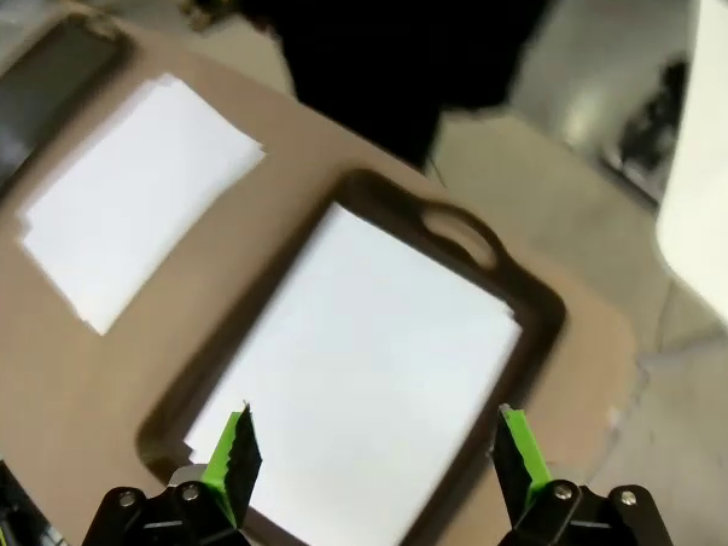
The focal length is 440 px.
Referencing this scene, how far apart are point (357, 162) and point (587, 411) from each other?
38.3 centimetres

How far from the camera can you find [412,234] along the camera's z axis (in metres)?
0.469

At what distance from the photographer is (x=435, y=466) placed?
1.272ft

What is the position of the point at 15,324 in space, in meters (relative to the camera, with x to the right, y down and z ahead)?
(-0.441, 0.060, 0.422)

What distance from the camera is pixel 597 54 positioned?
1.803 m

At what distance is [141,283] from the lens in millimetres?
446

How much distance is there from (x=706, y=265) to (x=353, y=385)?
20.78 inches

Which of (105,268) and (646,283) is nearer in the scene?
(105,268)

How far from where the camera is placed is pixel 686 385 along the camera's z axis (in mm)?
1260

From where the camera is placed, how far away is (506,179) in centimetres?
152.6

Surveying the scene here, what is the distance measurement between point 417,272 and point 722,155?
61.9cm

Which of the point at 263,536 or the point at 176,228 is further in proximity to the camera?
the point at 176,228

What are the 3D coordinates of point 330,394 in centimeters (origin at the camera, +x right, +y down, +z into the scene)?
(-3.3, 11.7, 41.0)

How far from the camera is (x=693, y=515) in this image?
108.4cm

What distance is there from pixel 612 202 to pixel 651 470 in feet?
3.355

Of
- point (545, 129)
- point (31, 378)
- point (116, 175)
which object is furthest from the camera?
point (545, 129)

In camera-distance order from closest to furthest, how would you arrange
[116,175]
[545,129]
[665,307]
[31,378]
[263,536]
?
[263,536]
[31,378]
[116,175]
[665,307]
[545,129]

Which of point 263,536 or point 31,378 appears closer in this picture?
point 263,536

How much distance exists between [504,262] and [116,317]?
0.429 metres

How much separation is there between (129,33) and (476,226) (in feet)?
2.070

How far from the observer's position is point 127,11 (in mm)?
1863

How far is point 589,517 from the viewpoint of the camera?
3.12 inches

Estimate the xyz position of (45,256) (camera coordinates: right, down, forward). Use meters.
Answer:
(-0.407, -0.024, 0.453)
